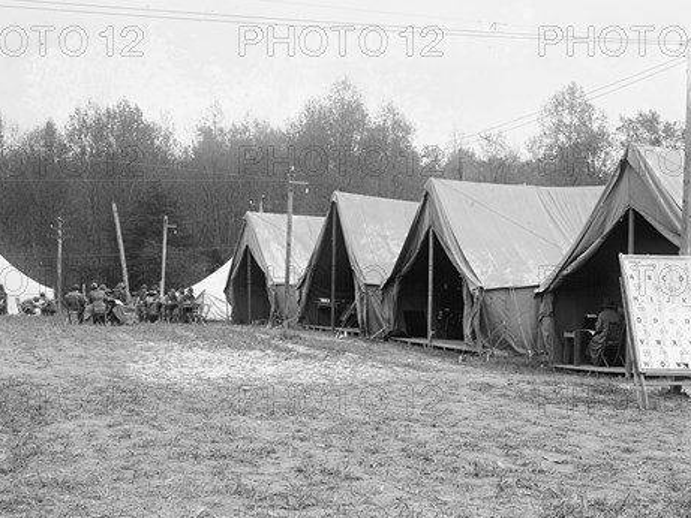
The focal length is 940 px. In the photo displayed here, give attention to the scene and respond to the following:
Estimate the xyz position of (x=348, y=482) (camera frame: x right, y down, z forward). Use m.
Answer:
(0.02, 1.38, 5.84)

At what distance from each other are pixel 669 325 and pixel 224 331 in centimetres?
1561

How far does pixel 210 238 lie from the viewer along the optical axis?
2125 inches

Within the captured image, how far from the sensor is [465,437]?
7.51 m

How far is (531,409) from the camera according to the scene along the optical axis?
9354 millimetres

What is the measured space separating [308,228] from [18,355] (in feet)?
50.1

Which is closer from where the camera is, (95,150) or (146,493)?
(146,493)

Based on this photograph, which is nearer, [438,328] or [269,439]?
[269,439]

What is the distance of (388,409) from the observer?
9265 mm

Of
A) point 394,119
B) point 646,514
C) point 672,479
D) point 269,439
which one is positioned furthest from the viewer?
point 394,119

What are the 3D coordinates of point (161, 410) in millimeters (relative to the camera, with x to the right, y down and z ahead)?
(-1762, 1455, 9107)

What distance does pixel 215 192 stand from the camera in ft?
172

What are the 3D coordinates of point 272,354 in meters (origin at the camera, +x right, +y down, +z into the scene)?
(-1.30, 1.69, 16.78)

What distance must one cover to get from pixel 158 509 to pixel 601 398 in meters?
6.37

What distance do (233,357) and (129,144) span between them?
37555 mm

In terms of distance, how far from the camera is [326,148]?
46073 millimetres

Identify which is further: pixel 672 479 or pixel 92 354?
pixel 92 354

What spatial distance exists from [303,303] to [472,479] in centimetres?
2031

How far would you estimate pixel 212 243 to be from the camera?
53862 millimetres

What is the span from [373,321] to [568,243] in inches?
195

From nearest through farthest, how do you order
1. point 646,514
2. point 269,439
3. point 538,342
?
1. point 646,514
2. point 269,439
3. point 538,342

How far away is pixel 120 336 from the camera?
2160 cm

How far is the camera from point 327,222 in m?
24.1
